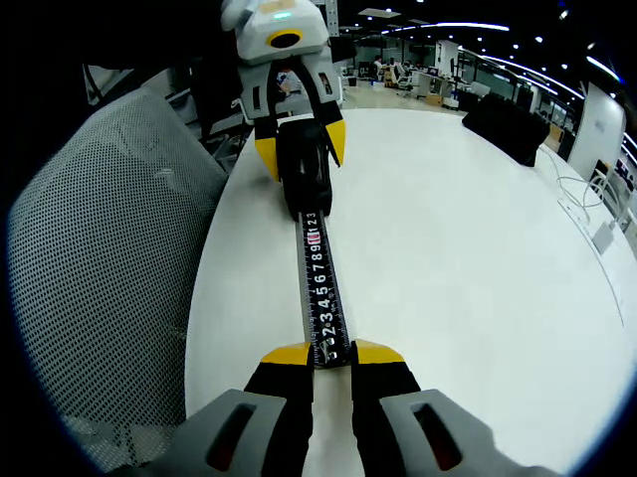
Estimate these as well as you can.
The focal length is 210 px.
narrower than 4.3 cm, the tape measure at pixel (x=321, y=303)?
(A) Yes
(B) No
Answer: (A) Yes
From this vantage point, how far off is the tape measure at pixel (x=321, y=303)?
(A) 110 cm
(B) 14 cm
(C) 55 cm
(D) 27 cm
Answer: (B) 14 cm
